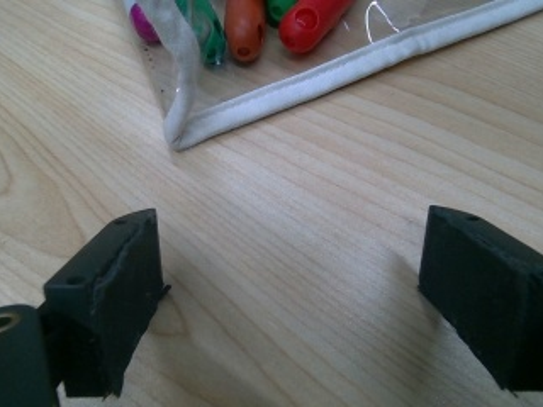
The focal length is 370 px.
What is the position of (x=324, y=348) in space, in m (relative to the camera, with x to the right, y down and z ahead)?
(0.014, 0.038, 0.098)

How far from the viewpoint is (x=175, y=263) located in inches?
4.22

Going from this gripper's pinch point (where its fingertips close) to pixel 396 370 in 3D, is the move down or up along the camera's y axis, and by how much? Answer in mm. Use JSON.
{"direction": "down", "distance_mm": 35}

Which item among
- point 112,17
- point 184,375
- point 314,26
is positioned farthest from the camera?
point 112,17

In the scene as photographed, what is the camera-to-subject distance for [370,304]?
104 mm

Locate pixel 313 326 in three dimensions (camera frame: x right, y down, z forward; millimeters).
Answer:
(11, 34, 101)

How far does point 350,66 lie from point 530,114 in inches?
2.77

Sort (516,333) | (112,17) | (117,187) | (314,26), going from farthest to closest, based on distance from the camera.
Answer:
(112,17) → (314,26) → (117,187) → (516,333)

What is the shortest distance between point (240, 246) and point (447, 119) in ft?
0.30

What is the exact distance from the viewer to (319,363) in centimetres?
9.6

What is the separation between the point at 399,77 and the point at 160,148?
0.10m

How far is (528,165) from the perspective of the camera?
13.0 centimetres

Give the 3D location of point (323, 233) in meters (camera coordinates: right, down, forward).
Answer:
(0.016, 0.009, 0.114)

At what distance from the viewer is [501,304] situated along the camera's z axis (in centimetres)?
6.7

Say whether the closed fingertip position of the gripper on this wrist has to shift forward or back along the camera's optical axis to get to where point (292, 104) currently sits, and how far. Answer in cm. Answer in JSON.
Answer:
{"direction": "forward", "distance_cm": 2.3}

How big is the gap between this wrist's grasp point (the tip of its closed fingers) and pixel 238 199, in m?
0.02

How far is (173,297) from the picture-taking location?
102 mm

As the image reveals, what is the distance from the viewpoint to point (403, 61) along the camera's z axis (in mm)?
153

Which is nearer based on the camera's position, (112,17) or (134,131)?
(134,131)

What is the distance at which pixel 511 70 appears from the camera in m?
0.15

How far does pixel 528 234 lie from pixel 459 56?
0.08 meters

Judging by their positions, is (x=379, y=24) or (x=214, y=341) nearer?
(x=214, y=341)

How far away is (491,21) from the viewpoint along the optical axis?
6.23 inches

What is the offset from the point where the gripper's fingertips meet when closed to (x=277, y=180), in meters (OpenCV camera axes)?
(-0.004, -0.016, 0.010)

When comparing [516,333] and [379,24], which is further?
[379,24]

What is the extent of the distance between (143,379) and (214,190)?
0.06 metres
